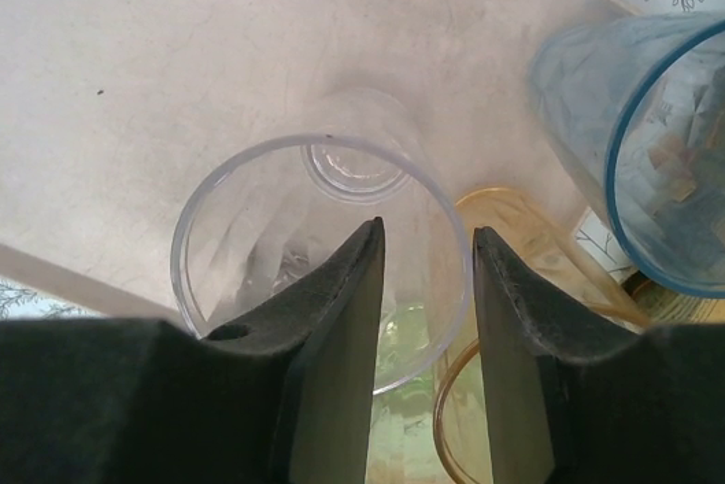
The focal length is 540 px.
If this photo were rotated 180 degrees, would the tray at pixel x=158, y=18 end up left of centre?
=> no
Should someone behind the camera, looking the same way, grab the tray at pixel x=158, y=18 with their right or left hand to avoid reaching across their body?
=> left
